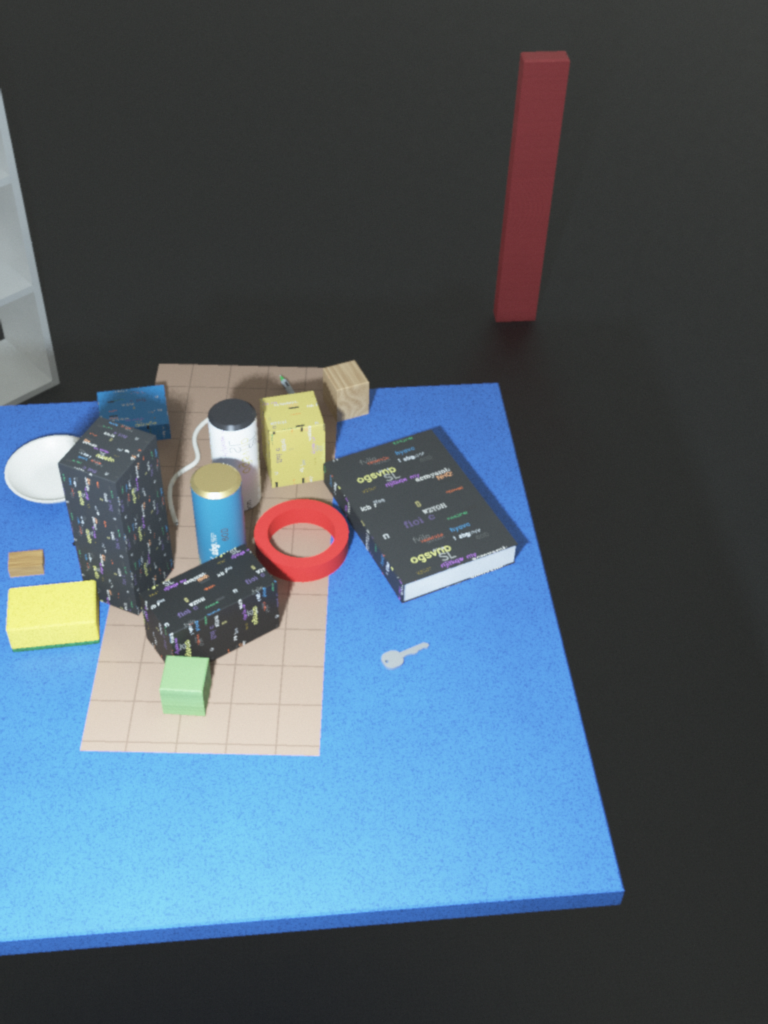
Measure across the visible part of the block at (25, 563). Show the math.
Real size ≈ 3.9 cm
Edge pixels: (8, 565), (44, 561)
Size in pixels = sqrt((44 - 8)^2 + (565 - 561)^2) = 36 px
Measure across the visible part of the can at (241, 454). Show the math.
Real size ≈ 5.1 cm
Edge pixels: (212, 456), (258, 453)
Size in pixels = sqrt((258 - 212)^2 + (456 - 453)^2) = 46 px
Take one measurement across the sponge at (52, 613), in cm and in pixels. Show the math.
Real size ≈ 6.5 cm
Edge pixels: (49, 585), (56, 647)
Size in pixels = sqrt((56 - 49)^2 + (647 - 585)^2) = 62 px
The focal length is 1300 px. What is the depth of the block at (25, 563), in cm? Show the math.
Depth = focal length * real size / size in pixels = 1300 * 3.9 / 36 = 140.8 cm
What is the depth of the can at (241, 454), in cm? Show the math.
Depth = focal length * real size / size in pixels = 1300 * 5.1 / 46 = 144.1 cm
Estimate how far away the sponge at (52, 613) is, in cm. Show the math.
Depth = focal length * real size / size in pixels = 1300 * 6.5 / 62 = 136.3 cm
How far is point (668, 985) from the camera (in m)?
2.005
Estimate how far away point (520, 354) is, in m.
3.077
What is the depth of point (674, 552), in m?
2.642
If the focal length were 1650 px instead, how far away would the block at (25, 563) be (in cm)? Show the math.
Depth = focal length * real size / size in pixels = 1650 * 3.9 / 36 = 178.8 cm
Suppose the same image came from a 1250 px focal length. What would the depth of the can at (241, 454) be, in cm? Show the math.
Depth = focal length * real size / size in pixels = 1250 * 5.1 / 46 = 138.6 cm
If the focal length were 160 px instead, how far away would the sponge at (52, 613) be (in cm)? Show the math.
Depth = focal length * real size / size in pixels = 160 * 6.5 / 62 = 16.8 cm
